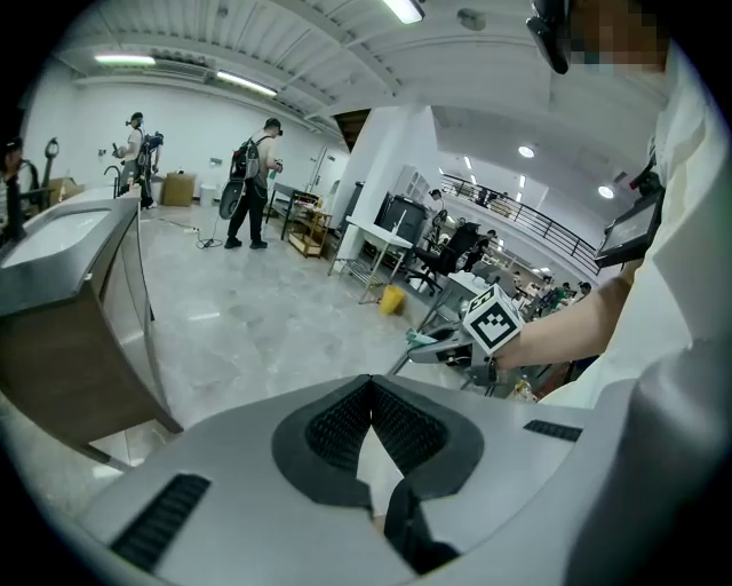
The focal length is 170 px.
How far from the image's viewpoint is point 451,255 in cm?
202.4

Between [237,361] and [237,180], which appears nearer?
[237,361]

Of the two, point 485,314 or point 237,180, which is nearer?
point 485,314

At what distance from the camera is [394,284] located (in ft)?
7.128

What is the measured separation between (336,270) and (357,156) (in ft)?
6.395

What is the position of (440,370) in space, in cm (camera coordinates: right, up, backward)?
(73.3, -77.7, -155.9)

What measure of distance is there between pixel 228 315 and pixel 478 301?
5.422 feet

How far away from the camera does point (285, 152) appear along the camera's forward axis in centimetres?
340.4

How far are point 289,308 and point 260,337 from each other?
0.433m

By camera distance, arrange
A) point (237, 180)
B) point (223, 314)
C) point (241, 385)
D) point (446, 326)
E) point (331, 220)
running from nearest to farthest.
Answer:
point (446, 326) → point (241, 385) → point (223, 314) → point (237, 180) → point (331, 220)

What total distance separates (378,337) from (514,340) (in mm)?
1534

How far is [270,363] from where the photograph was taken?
1.059 m

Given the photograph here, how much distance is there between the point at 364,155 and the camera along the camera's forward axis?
244.7cm

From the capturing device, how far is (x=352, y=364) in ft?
4.324

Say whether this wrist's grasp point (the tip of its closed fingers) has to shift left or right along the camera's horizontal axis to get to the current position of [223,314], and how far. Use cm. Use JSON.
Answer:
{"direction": "left", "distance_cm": 120.0}

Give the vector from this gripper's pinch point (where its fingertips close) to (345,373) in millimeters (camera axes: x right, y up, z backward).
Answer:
(-166, -564, -1120)

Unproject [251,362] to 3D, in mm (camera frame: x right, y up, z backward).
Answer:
(-786, -478, -1002)

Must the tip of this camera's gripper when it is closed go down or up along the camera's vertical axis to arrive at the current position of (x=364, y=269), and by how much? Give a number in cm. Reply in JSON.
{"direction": "up", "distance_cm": 37.0}

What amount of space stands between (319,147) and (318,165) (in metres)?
0.508

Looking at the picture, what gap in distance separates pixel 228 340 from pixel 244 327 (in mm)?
166

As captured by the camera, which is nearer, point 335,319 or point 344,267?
point 335,319

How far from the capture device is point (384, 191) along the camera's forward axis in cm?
218.3

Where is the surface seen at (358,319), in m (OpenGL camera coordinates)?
(-0.089, -0.296, -1.812)

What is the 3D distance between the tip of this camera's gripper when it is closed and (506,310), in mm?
213

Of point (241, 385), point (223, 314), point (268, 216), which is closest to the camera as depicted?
point (241, 385)

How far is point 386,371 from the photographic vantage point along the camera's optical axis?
137.3cm

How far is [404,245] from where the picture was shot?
2.048 m
